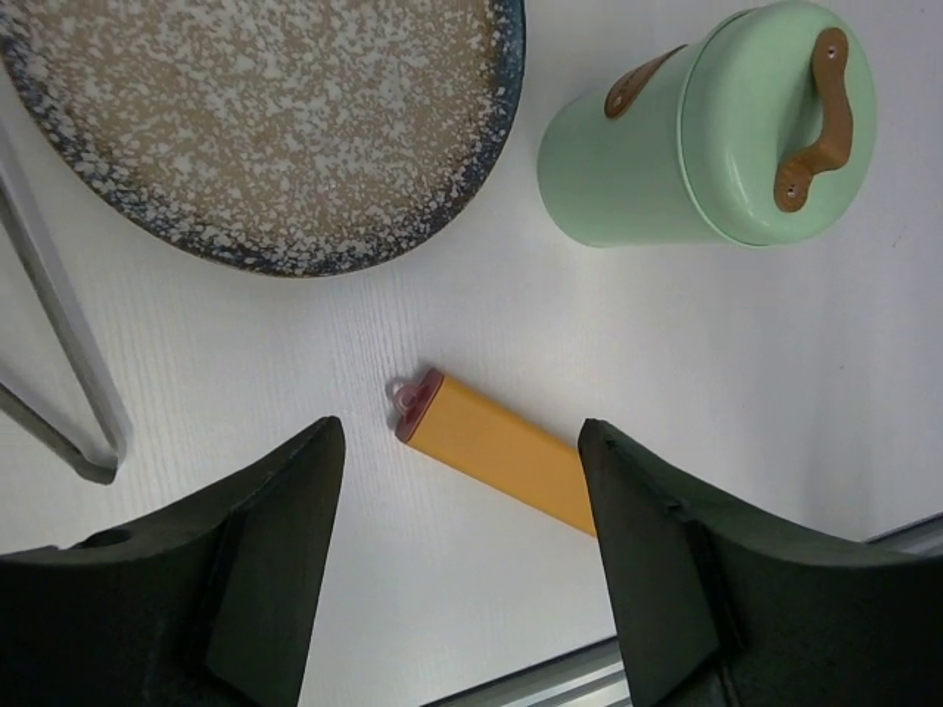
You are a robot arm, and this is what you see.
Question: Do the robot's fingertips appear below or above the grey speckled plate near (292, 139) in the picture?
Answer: Below

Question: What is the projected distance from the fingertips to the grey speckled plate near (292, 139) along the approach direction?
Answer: 8.7 in

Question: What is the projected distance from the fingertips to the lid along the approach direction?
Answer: 5.8 in

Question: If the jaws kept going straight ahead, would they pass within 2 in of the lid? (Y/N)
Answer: N

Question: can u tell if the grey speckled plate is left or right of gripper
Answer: Left

